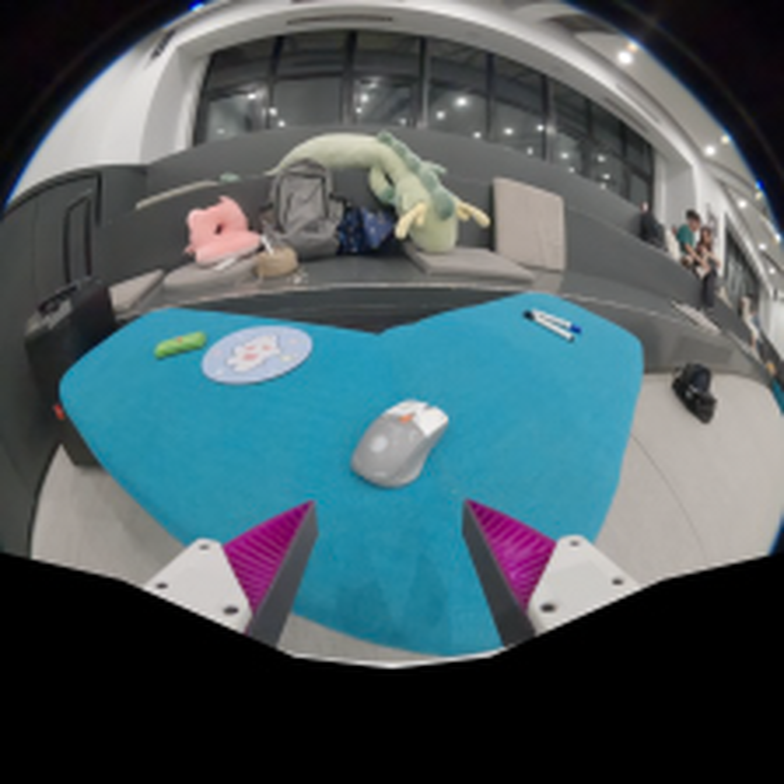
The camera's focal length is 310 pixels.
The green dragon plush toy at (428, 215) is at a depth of 0.992 m.
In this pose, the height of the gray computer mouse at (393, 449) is 0.040 m.
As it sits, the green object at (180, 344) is 0.023 m tall.
